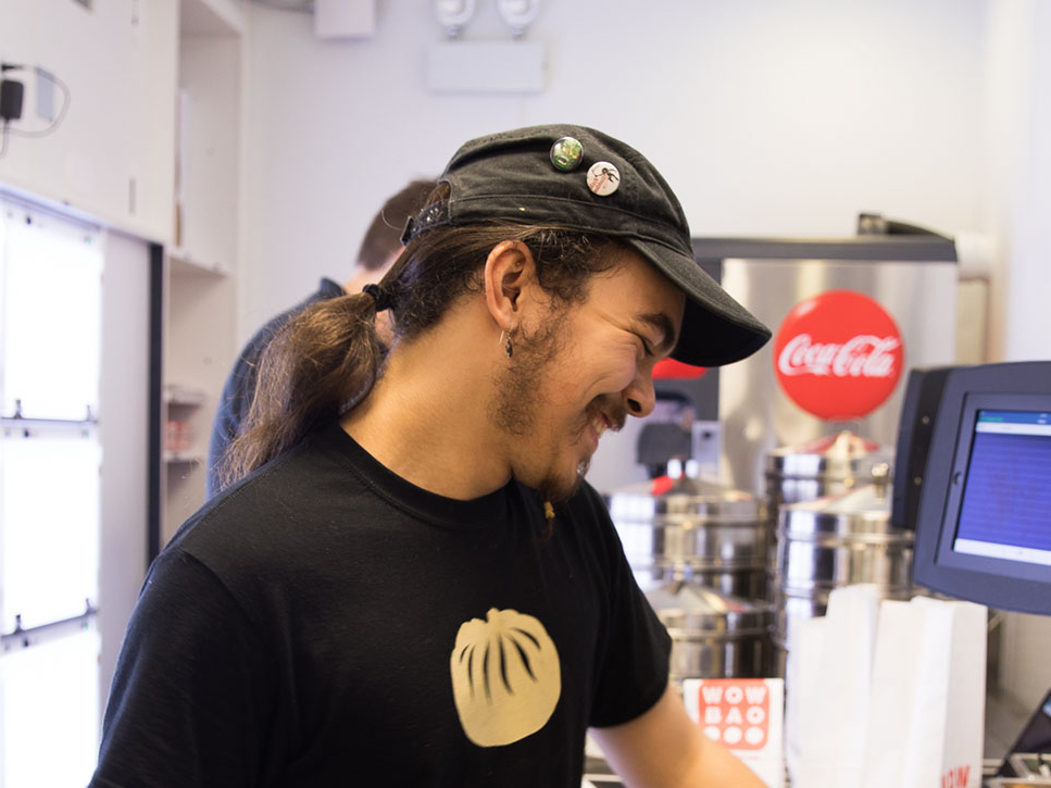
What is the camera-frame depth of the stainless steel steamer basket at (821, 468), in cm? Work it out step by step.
Edge pixels: (764, 484), (892, 452)
Physical size parallel to the image plane ≈ 35.3 cm
Size in the image = √((892 - 764)² + (484 - 452)²) = 132 px
Focal length ≈ 1110 px
Distance from the camera = focal length × physical size / size in the image = 1110 × 35.3 / 132 = 296.8 cm
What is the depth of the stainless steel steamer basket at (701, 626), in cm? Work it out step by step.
Edge pixels: (658, 617), (772, 617)
Physical size parallel to the image plane ≈ 26.8 cm
Size in the image = 772 - 658 = 114 px
Distance from the camera = focal length × physical size / size in the image = 1110 × 26.8 / 114 = 260.9 cm
